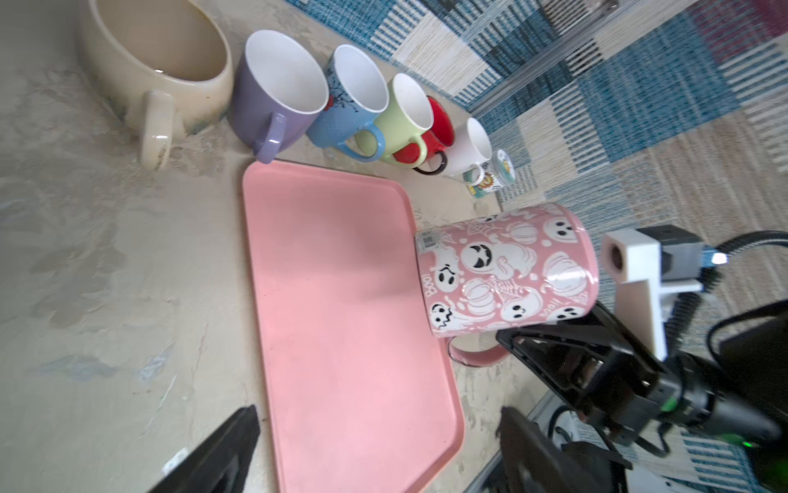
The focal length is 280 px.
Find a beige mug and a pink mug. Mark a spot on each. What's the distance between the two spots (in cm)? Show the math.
Beige mug: at (160, 89), depth: about 19.8 cm
Pink mug: at (507, 269), depth: about 19.2 cm
Offset across the image: about 27.4 cm
Depth offset = 19.8 - 19.2 = 0.6 cm
Straight-line distance = sqrt(offset across the image^2 + depth offset^2) = sqrt(27.4^2 + 0.6^2) = 27.4 cm
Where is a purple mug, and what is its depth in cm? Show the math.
Position in the image: (285, 67)
Edges: (230, 125), (311, 55)
Apparent span = sqrt((311 - 230)^2 + (125 - 55)^2) = 107 px
Real span: about 11.3 cm
Distance from the camera = focal length * real span / apparent span = 280 * 11.3 / 107 = 29.6 cm
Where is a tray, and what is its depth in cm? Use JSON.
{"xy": [367, 422], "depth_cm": 31.3}
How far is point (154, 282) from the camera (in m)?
0.228
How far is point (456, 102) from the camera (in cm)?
81.1
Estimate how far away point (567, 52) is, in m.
0.683
